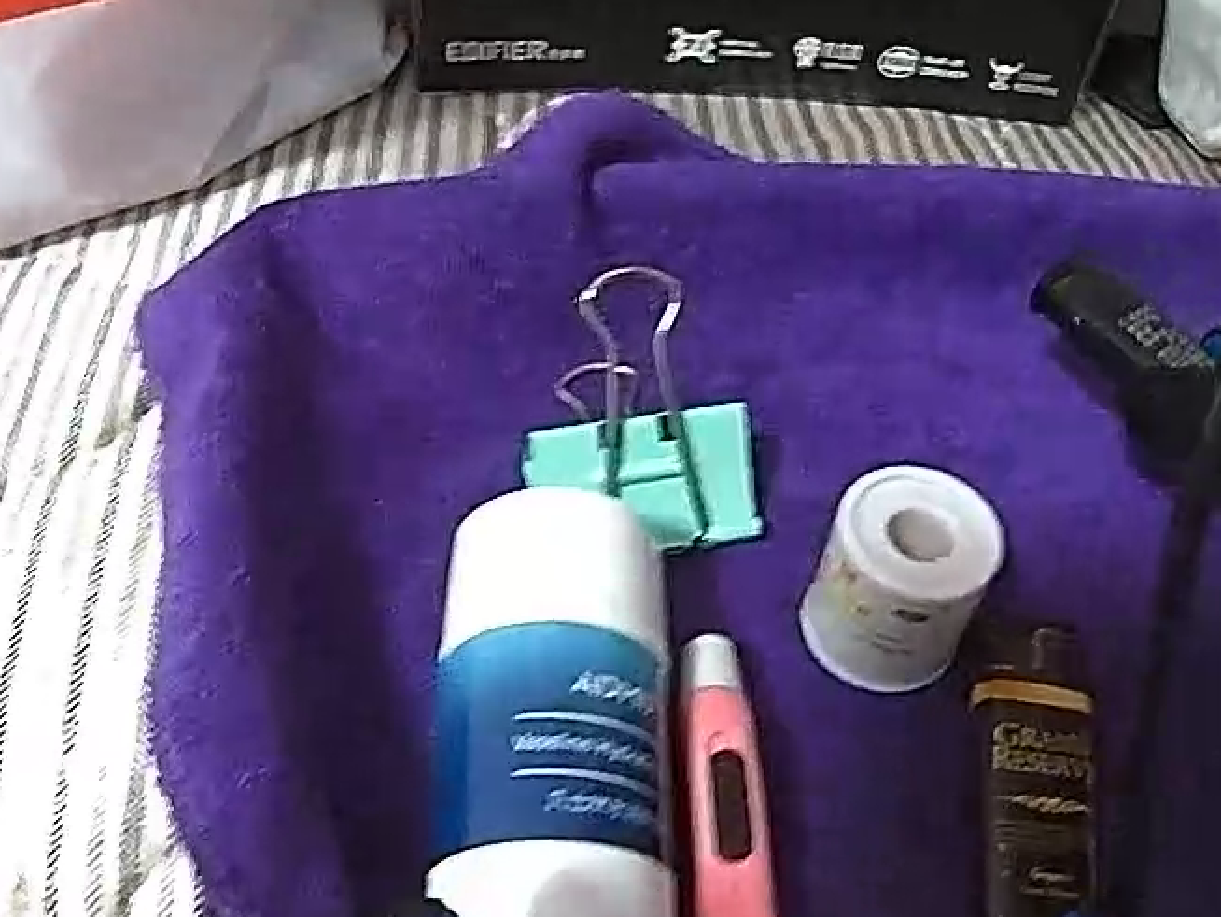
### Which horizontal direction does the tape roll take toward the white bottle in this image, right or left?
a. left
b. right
a.

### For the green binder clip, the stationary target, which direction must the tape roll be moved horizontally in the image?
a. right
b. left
b.

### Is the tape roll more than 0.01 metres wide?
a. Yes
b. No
a.

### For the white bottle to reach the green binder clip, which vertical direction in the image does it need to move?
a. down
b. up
b.

